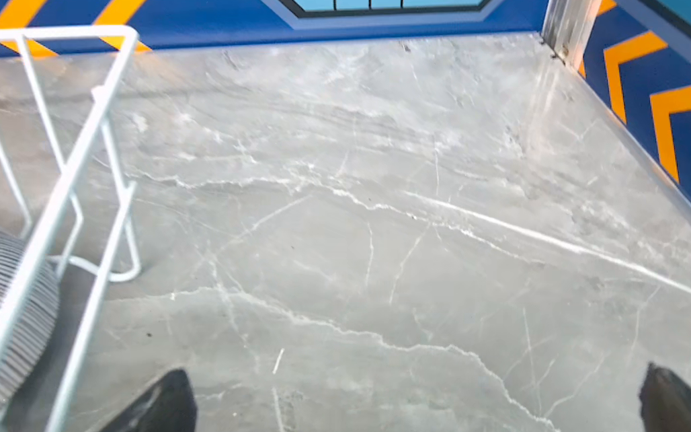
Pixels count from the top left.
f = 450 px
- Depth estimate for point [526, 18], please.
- 48.8 cm
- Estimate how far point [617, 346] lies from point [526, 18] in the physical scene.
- 38.5 cm
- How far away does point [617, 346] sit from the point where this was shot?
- 24.0 cm
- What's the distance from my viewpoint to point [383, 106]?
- 37.9 cm
